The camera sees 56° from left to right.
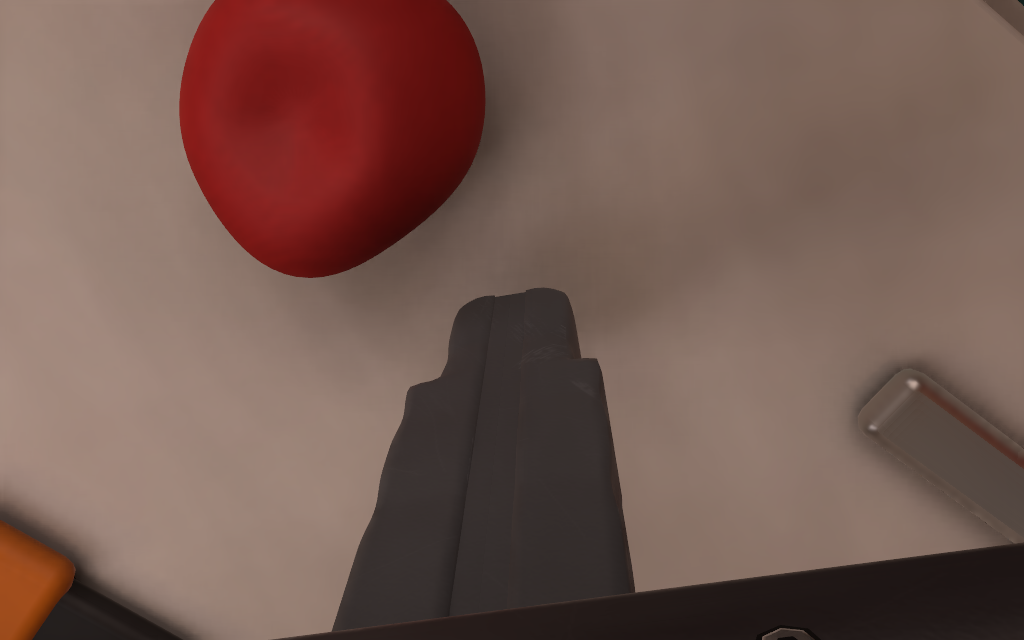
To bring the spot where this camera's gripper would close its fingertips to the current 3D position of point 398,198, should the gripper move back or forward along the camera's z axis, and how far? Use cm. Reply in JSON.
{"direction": "back", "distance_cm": 3.0}

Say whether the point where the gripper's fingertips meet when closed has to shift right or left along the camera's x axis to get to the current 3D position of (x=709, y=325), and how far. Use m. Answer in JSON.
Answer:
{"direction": "right", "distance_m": 0.040}

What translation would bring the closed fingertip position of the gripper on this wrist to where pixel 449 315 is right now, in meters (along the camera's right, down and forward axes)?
(-0.015, -0.007, 0.020)

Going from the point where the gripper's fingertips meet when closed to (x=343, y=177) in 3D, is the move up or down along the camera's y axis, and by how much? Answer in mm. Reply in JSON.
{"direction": "up", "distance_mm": 28}

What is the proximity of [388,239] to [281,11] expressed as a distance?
40 mm

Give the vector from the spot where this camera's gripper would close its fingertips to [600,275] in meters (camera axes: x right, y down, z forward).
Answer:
(0.016, -0.015, 0.015)

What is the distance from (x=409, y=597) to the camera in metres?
0.096

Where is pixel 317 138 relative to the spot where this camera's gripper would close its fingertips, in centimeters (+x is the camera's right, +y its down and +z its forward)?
(-3.2, -3.4, -3.4)

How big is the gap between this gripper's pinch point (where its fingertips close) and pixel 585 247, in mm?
28

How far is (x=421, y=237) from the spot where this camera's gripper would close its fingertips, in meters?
0.034

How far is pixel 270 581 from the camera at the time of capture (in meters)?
0.231

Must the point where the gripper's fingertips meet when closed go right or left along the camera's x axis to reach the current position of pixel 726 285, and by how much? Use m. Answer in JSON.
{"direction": "right", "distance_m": 0.043}

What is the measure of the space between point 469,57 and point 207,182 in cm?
4.7

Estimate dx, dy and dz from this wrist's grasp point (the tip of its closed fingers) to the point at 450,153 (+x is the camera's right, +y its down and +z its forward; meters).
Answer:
(-0.012, -0.034, -0.025)

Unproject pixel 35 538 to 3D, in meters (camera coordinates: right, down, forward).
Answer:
(-0.113, 0.052, 0.228)

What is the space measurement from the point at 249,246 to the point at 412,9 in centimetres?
4.6

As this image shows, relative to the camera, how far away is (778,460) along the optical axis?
216 mm

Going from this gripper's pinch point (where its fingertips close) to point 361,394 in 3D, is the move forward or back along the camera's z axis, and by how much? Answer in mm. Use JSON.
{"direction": "forward", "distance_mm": 27}

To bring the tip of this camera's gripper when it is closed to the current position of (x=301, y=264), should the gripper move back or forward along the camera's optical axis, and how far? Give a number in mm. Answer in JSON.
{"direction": "back", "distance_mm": 28}

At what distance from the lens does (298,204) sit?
151 mm
